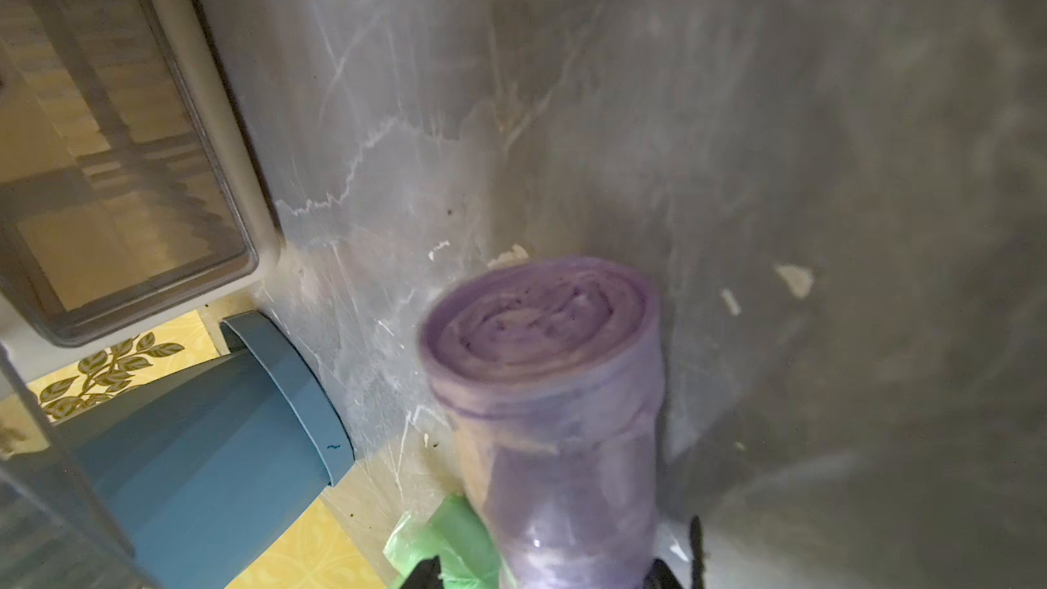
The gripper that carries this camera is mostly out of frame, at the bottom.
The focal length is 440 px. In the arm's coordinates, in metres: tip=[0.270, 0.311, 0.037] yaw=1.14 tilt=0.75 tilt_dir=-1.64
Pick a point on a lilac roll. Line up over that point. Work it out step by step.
Lilac roll: at (556, 455)
Going straight down, the gripper lands at: (534, 583)
Offset right in the picture: about 0.003 m
Offset up in the picture: about 0.048 m
Picture right, in the arm's axes = (cos(yaw), sin(yaw)) = (cos(1.14), sin(1.14)) = (0.418, 0.909)
Picture up, in the arm's axes = (-sin(yaw), cos(yaw)) = (-0.909, 0.418)
Move = offset right * picture right + offset up * picture up = 0.003 * (0.418, 0.909) + 0.048 * (-0.909, 0.418) = (-0.042, 0.023) m
Target = tip + move = (0.270, 0.311) + (-0.042, 0.023) = (0.228, 0.334) m
Length of the move = sqrt((-0.042)^2 + 0.023^2) = 0.048 m
Already lined up (within 0.02 m)? 0.048 >= 0.02, so no
